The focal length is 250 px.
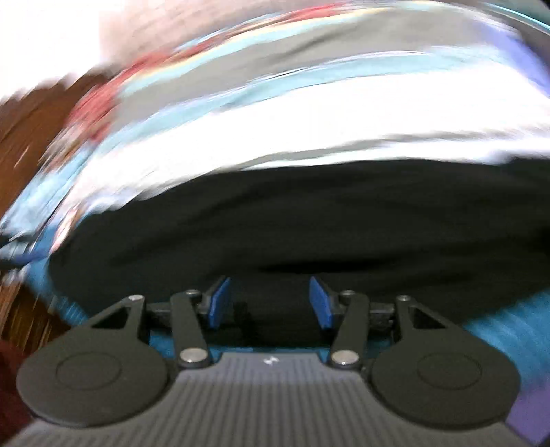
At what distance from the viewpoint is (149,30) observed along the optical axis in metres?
1.159

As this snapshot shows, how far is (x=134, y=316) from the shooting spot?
71 millimetres

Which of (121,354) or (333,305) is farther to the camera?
(333,305)

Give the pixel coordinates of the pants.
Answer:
[275,220]

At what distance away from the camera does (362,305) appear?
0.268 feet

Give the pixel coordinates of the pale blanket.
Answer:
(309, 120)

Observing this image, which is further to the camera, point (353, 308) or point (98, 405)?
point (353, 308)

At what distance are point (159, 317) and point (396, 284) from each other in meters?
0.127

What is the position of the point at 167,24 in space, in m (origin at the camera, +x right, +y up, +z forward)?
(-0.620, 1.210, 1.146)

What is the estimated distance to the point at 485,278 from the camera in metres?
0.114

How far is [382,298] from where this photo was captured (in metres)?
0.133

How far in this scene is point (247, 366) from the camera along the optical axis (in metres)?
0.052

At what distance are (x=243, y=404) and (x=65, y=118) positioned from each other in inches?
57.94

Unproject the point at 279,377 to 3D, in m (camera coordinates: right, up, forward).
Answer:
(0.003, -0.035, 0.049)

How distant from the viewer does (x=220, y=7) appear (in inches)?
42.16

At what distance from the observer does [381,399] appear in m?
0.040

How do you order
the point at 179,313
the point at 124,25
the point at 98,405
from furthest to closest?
the point at 124,25 → the point at 179,313 → the point at 98,405

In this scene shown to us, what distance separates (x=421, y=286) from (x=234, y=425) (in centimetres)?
13.7

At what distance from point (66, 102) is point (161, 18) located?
2.526 feet
